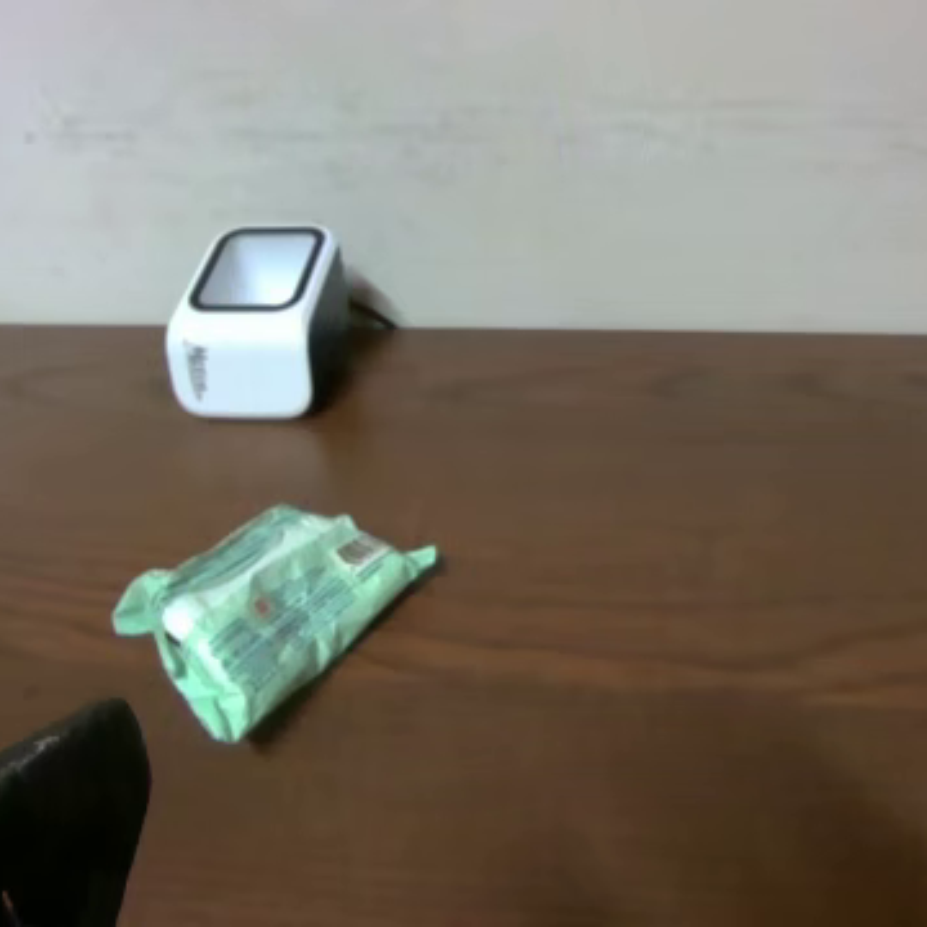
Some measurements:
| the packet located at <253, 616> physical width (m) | 0.065 |
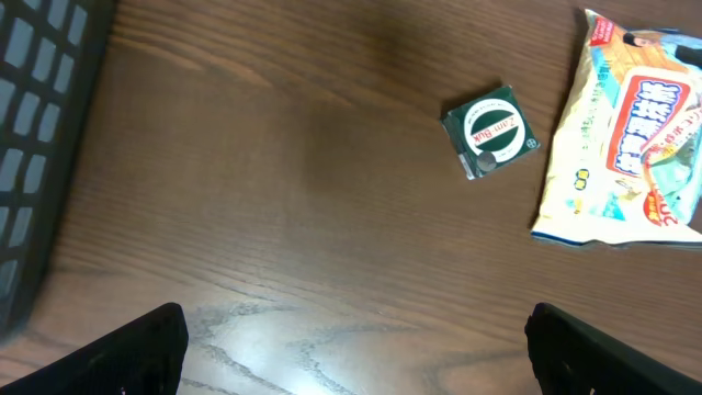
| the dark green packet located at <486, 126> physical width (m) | 0.064 |
